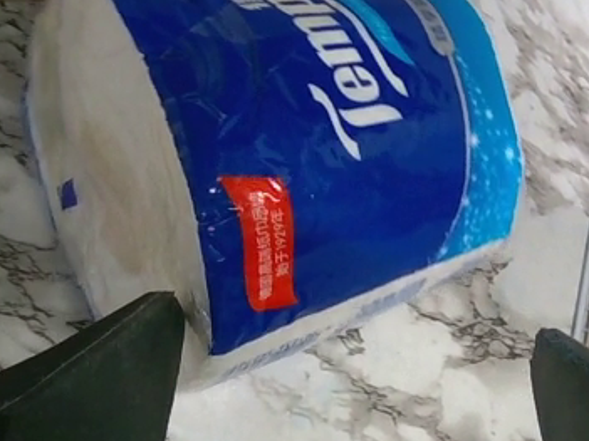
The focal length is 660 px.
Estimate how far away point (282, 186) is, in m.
0.140
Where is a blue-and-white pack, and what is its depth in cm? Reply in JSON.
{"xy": [282, 146], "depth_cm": 14.0}
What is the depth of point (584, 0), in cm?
42.8
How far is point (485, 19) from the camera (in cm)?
35.9
